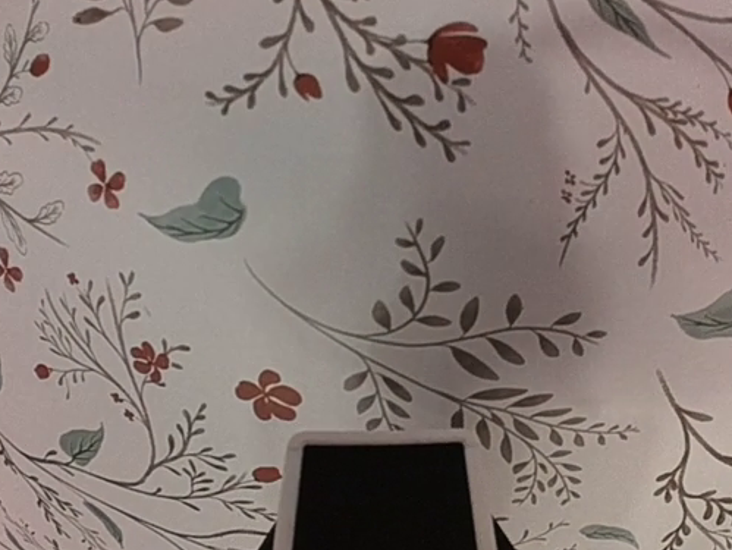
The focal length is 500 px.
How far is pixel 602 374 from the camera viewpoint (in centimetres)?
10.8

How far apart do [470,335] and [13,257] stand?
133 mm

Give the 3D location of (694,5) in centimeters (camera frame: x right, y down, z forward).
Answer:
(6.6, -5.4, 7.6)

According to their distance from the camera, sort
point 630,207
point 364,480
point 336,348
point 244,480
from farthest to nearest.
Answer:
point 244,480
point 336,348
point 630,207
point 364,480

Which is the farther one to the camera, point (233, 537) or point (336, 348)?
point (233, 537)

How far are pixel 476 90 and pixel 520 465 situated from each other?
3.67 inches

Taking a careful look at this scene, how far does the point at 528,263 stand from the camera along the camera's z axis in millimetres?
102

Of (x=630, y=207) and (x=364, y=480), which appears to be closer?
(x=364, y=480)

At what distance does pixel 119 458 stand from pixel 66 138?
4.12 inches

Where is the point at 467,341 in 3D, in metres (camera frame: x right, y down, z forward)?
(0.023, 0.015, 0.111)

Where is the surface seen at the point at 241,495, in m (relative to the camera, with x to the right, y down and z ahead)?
(-0.039, 0.069, 0.143)

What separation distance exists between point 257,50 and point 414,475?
8.5cm

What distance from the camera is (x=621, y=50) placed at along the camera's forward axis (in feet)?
0.27

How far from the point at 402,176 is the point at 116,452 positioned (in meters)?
0.13

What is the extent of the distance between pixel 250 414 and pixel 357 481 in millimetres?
69

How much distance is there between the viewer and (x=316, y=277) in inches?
4.39

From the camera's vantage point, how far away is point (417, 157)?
0.321 ft

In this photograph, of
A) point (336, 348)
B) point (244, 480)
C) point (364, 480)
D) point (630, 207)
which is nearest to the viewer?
point (364, 480)

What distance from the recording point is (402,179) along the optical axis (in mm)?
100

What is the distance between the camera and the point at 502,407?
0.12 m

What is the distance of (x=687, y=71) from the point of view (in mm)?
81

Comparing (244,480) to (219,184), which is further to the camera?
(244,480)

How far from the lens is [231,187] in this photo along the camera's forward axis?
10.7 centimetres
